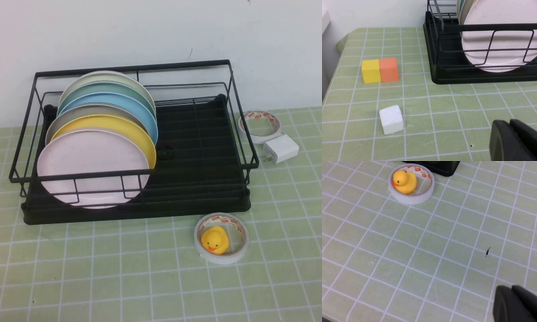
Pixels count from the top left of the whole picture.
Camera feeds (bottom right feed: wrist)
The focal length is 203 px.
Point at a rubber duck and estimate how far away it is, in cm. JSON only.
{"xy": [404, 181], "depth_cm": 39.0}
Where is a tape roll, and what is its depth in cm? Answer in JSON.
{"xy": [423, 193], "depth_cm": 40.0}
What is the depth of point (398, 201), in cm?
40.8
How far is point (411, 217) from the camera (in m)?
0.39
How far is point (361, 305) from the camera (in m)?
0.32
